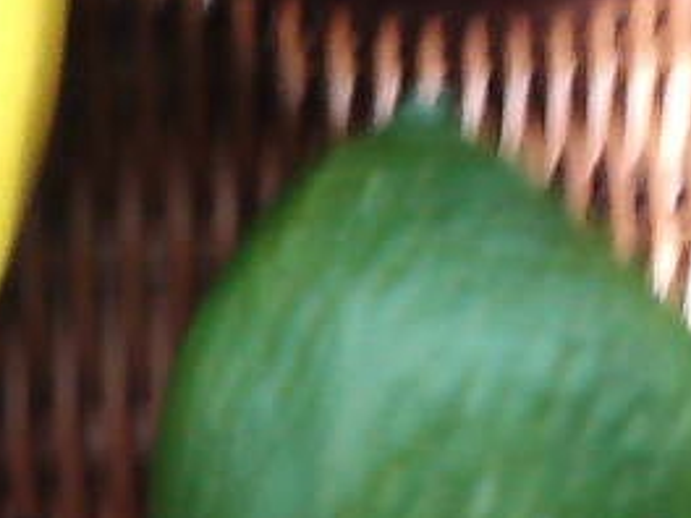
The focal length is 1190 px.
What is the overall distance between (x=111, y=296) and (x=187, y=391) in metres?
0.039

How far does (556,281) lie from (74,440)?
0.068m

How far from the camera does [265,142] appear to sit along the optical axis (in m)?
0.142

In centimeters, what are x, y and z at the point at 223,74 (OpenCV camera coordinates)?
(-1.4, -2.2, 14.1)

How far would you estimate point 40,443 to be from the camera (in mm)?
143

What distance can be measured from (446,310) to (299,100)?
0.052m

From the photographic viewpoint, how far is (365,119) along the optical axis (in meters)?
0.142

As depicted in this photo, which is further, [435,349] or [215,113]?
[215,113]

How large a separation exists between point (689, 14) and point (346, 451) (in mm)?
80

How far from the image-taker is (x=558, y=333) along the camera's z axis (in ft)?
0.322

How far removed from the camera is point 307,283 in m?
0.101

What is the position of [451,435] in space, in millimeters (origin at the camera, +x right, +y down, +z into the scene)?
(9, 14, 95)

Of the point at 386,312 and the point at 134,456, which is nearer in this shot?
the point at 386,312

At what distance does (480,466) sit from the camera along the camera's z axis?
9.5 cm

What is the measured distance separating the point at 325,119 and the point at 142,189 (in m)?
0.023

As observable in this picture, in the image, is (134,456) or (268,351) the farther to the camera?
(134,456)

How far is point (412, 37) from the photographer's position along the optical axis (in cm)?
14.3

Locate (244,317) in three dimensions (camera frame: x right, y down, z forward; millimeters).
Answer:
(-9, 5, 103)

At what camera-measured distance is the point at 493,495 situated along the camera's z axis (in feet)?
0.313

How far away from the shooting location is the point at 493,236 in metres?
0.102

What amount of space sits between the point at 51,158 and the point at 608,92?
67mm
